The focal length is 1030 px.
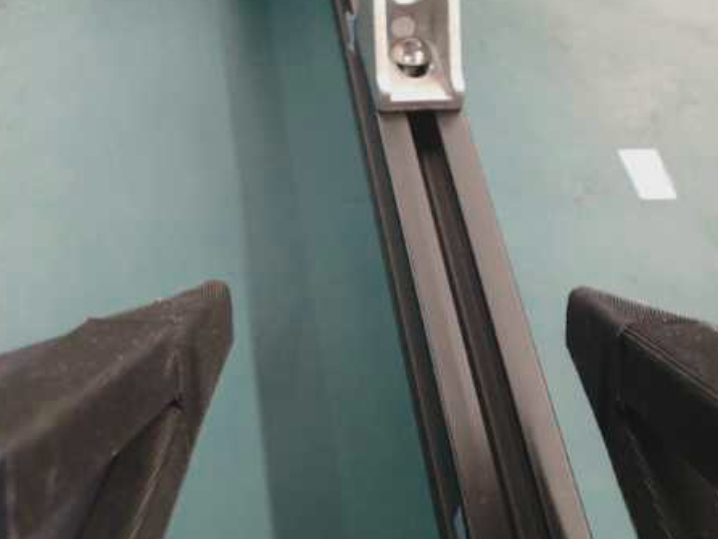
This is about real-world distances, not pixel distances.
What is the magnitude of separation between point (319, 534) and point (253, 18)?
0.504ft

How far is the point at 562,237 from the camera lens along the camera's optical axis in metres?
0.247

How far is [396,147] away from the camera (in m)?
0.208

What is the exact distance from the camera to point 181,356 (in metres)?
0.140

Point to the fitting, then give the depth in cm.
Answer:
[412,16], 22.4 cm

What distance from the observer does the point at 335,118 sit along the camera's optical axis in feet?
0.864

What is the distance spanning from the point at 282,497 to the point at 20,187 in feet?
0.323

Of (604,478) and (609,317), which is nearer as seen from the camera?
(609,317)

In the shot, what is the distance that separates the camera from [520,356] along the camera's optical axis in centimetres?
17.7

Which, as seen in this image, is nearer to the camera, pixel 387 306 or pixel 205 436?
pixel 205 436

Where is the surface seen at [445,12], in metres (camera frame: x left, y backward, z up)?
(-0.018, -0.217, 0.055)

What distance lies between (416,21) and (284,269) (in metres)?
0.062

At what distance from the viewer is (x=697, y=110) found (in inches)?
11.12

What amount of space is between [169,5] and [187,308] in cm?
16.2

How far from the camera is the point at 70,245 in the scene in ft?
0.748

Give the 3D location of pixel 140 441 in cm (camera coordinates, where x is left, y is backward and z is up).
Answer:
(3.0, -14.0, -2.3)

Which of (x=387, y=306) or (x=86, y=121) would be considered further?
(x=86, y=121)

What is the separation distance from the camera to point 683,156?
269 millimetres
